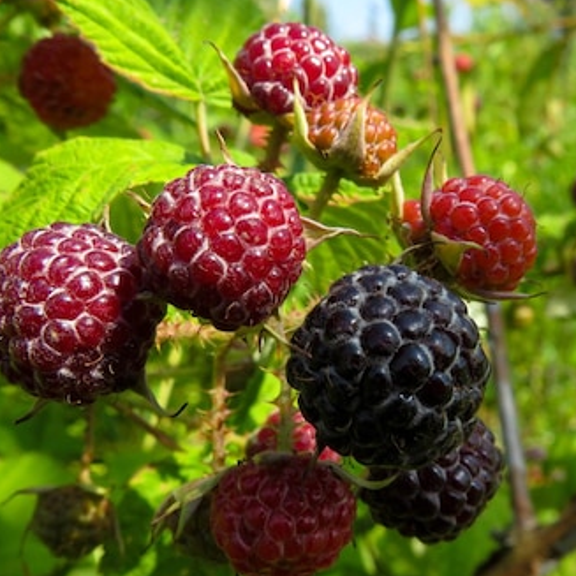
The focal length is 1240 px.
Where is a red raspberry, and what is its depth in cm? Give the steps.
Location: (67, 314)
Opposite edges: (7, 245), (134, 386)
Apparent span = sqrt((134 - 7)^2 + (386 - 245)^2) = 190 px
True span ≈ 1.3 cm
Distance = focal length * true span / apparent span = 1240 * 1.3 / 190 = 8.5 cm
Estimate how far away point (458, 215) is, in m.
0.096
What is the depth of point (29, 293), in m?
0.087
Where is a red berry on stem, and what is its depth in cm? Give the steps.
Location: (224, 245)
Opposite edges: (150, 217), (300, 273)
Apparent span = sqrt((300 - 150)^2 + (273 - 217)^2) = 160 px
True span ≈ 1.1 cm
Distance = focal length * true span / apparent span = 1240 * 1.1 / 160 = 8.5 cm
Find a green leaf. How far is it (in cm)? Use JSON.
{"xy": [60, 198], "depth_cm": 9.9}
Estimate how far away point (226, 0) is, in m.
0.136
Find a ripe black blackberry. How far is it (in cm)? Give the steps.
Location: (390, 367)
Opposite edges: (349, 273), (428, 462)
Apparent span = sqrt((428 - 349)^2 + (462 - 273)^2) = 205 px
True span ≈ 1.5 cm
Distance = focal length * true span / apparent span = 1240 * 1.5 / 205 = 9.1 cm
